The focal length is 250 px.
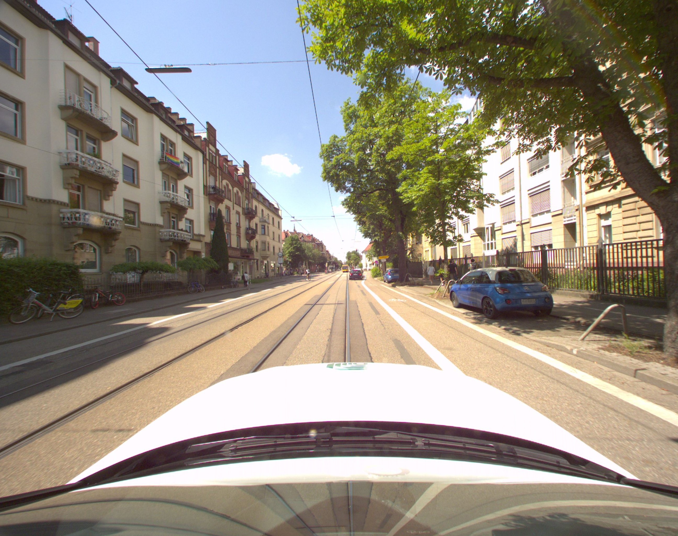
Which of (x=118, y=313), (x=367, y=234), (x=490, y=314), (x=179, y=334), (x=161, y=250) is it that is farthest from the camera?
(x=367, y=234)

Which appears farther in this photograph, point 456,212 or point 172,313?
point 456,212

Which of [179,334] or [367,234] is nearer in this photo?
[179,334]

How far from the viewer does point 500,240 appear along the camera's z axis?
2442cm

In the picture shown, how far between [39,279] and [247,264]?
34983 mm

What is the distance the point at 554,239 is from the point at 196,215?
1342 inches

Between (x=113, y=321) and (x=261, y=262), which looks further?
(x=261, y=262)

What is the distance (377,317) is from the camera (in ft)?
25.2

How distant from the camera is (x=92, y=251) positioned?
57.4ft

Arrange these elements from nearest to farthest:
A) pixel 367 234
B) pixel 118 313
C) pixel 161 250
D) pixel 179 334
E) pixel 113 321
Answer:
pixel 179 334 < pixel 113 321 < pixel 118 313 < pixel 161 250 < pixel 367 234

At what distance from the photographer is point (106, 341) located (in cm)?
601

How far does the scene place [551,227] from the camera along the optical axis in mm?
18290

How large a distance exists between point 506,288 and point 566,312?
83.7 inches

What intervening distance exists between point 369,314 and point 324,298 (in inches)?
209

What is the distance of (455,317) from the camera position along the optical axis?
7701 millimetres

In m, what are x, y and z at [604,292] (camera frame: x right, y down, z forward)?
(9.13, 0.89, 8.87)

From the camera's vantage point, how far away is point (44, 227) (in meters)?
14.4

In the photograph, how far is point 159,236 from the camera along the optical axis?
22.8m

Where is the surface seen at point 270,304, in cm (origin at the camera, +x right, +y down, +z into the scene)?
(-340, 171, 1170)

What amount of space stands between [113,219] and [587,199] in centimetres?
3076

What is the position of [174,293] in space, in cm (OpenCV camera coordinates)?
(-1086, 170, 1630)

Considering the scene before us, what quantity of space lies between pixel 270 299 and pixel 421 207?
9.45 m

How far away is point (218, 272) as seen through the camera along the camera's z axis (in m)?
23.6
